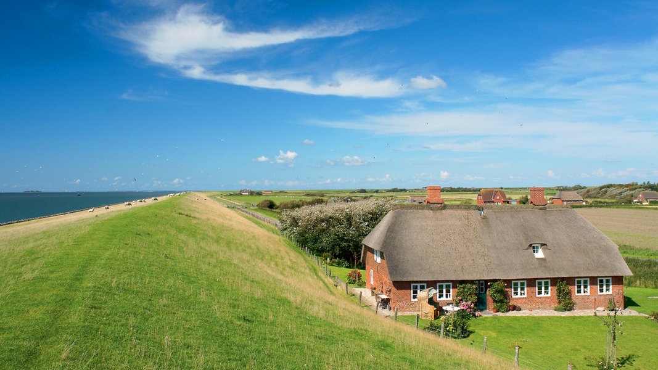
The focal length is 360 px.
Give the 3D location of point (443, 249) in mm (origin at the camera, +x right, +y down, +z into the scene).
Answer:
(8362, 4724, 26562)

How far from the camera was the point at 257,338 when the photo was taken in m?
13.1

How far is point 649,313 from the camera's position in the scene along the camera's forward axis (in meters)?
25.0

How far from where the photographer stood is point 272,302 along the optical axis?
18609 mm

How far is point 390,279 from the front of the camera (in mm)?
24641

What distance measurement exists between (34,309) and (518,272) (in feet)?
87.9

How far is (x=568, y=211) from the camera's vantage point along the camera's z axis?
29719 mm

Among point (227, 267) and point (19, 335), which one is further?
point (227, 267)

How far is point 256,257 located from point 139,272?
18069 mm

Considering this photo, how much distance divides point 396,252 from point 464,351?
32.9ft

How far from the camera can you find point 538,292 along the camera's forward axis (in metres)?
25.8

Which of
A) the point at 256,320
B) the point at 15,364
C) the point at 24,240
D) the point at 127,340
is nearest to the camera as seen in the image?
the point at 15,364

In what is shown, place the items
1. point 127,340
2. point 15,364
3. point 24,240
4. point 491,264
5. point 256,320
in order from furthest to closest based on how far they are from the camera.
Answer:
point 491,264 > point 24,240 > point 256,320 > point 127,340 > point 15,364

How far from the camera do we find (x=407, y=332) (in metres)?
18.6

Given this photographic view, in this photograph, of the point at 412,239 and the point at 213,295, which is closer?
the point at 213,295

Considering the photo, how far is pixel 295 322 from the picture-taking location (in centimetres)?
1594

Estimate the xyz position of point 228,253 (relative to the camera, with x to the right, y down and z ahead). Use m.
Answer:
(-8.64, 5.86, 31.14)

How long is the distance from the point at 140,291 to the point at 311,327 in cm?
721

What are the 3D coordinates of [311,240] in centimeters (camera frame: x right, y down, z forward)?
(-251, 774, 5084)

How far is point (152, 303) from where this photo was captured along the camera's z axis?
45.5ft

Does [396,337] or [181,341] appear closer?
[181,341]

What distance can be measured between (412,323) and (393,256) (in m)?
4.74

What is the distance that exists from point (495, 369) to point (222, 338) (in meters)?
10.7
